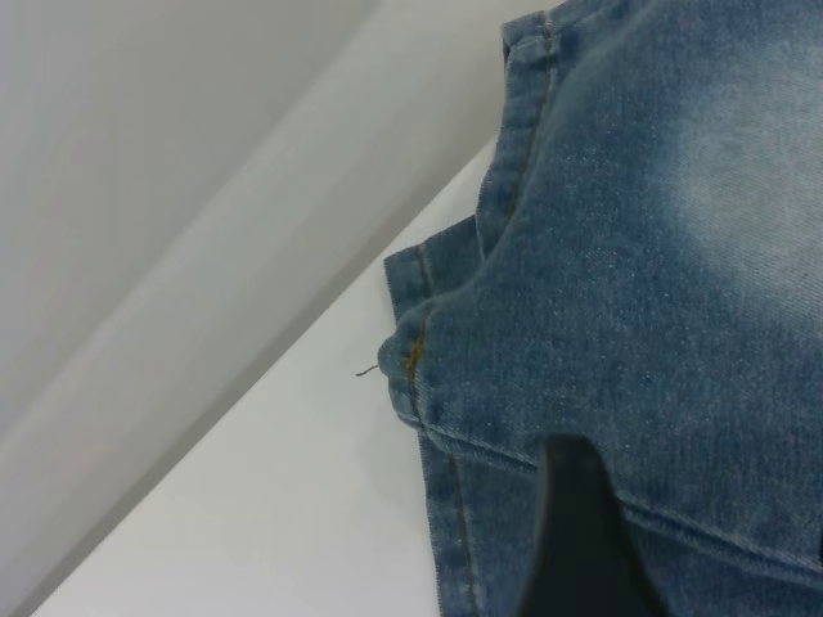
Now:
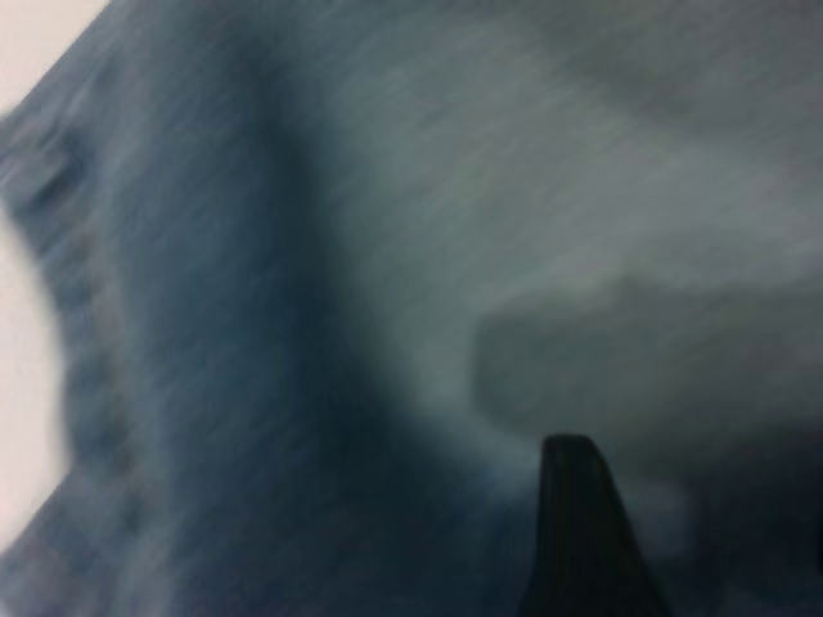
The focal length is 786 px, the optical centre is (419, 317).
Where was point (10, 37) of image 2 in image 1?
out of view
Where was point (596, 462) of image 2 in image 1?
on the gripper
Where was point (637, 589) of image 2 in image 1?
on the gripper
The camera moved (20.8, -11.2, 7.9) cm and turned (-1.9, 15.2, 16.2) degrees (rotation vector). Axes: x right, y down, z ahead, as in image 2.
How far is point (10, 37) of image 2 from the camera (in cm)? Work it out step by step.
In image 1: out of view, so can't triangulate
Depth by eye ≈ 21.3 cm
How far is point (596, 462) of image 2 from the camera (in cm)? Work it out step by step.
In image 1: it moves with the camera, so can't triangulate
Depth by eye ≈ 11.3 cm
